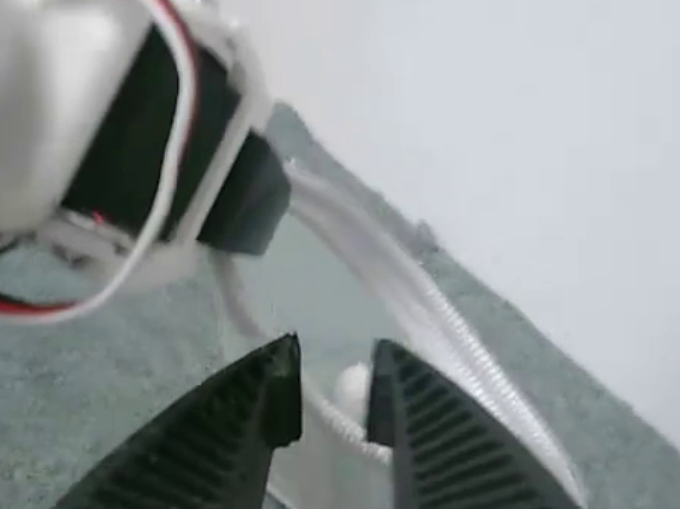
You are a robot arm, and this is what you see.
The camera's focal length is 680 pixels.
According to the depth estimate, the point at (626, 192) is forty-six centimetres from the camera.
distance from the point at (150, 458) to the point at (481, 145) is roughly forty-eight centimetres
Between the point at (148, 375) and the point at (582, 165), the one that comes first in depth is the point at (148, 375).
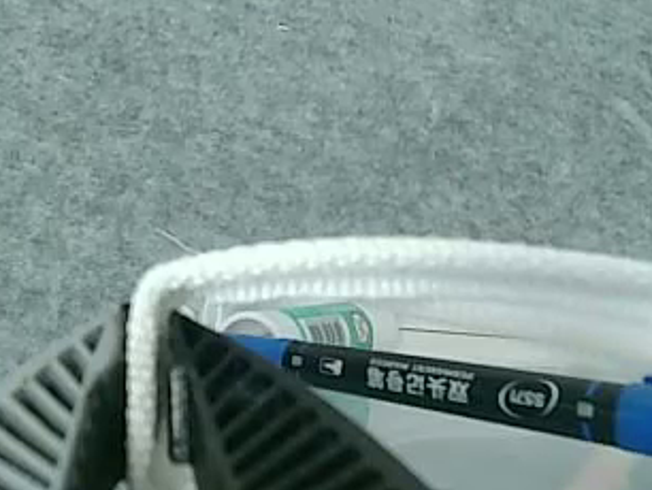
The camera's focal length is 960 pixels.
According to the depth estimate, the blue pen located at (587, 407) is sixteen centimetres from the camera.
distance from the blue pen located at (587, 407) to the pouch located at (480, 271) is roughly three centimetres
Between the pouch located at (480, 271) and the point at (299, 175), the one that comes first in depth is the pouch located at (480, 271).
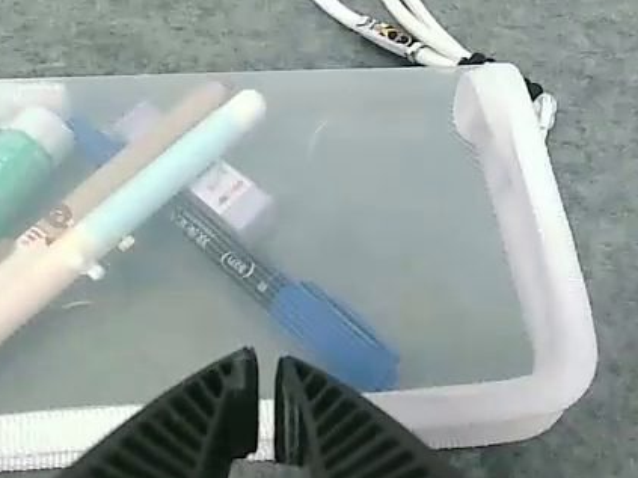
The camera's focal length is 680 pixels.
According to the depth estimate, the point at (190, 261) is twenty-one centimetres from the camera.
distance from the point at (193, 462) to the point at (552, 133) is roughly twenty-two centimetres
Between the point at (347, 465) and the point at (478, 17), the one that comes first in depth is the point at (347, 465).
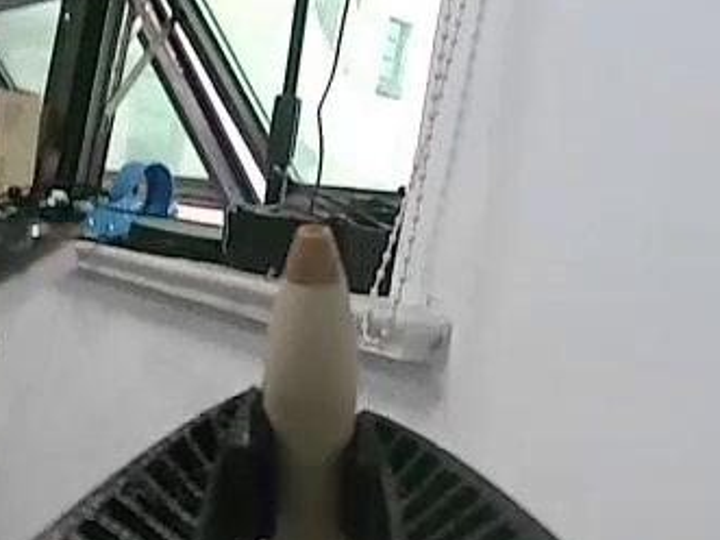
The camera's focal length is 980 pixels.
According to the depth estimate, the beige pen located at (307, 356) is twelve centimetres from the camera.
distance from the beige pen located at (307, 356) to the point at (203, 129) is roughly ninety-seven centimetres
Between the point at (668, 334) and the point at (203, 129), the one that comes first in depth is the point at (668, 334).
